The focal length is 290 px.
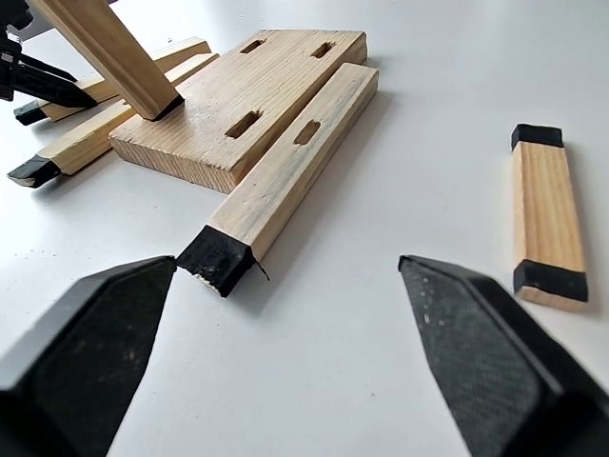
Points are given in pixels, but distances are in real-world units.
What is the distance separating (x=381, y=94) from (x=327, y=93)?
4.9cm

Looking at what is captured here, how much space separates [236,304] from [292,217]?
0.195 feet

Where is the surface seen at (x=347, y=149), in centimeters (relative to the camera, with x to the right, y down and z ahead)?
(3.4, -6.6, 19.8)

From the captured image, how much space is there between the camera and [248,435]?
110mm

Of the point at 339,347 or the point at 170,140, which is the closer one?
the point at 339,347

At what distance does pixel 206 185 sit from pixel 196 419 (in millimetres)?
140

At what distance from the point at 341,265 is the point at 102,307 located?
10.5 centimetres

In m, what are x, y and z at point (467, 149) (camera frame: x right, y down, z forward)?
(0.104, -0.058, 0.177)

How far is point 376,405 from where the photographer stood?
109mm

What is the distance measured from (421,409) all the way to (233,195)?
0.437 ft

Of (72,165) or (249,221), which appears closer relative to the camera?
(249,221)

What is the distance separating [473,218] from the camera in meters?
0.148

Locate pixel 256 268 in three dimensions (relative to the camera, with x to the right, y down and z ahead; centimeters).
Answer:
(-2.2, 1.2, 15.3)

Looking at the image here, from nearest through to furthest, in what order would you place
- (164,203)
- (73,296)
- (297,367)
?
1. (73,296)
2. (297,367)
3. (164,203)

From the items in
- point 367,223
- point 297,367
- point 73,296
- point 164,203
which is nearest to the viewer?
point 73,296

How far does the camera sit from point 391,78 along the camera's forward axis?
0.240m

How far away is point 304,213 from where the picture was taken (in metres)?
0.170

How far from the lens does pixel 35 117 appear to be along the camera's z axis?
30.2 centimetres

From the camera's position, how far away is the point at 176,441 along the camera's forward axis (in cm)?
11.3

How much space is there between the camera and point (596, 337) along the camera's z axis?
0.108 meters

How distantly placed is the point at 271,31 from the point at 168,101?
0.463 feet

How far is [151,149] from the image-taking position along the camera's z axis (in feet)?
0.665

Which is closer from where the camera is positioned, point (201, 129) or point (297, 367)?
point (297, 367)
